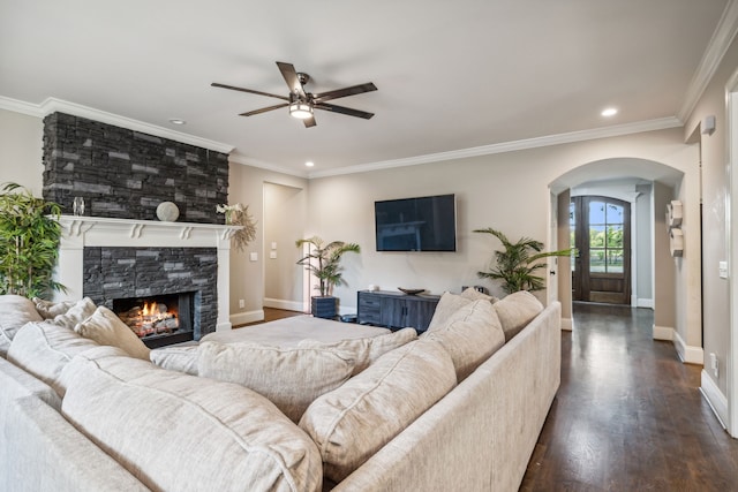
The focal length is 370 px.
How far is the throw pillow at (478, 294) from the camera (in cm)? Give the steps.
Edge pixels: (463, 289), (495, 302)
Actual span ≈ 24.7 cm
Span in the image = sqrt((495 - 463)^2 + (302 - 289)^2) = 35 px
Depth = focal length * actual span / span in the image = 370 * 24.7 / 35 = 261.1 cm
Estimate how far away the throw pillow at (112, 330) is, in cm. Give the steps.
Edge pixels: (76, 325), (149, 357)
Actual span ≈ 33.8 cm
Span in the image = sqrt((149 - 76)^2 + (357 - 325)^2) = 80 px
Depth = focal length * actual span / span in the image = 370 * 33.8 / 80 = 156.3 cm
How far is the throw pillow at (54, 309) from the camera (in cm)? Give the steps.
Edge pixels: (32, 300), (75, 303)
Actual span ≈ 23.9 cm
Span in the image = sqrt((75 - 32)^2 + (303 - 300)^2) = 43 px
Depth = focal length * actual span / span in the image = 370 * 23.9 / 43 = 205.7 cm
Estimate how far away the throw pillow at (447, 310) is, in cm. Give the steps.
Edge pixels: (427, 331), (468, 299)
Actual span ≈ 37.7 cm
Span in the image = sqrt((468 - 427)^2 + (331 - 299)^2) = 52 px
Depth = focal length * actual span / span in the image = 370 * 37.7 / 52 = 268.3 cm
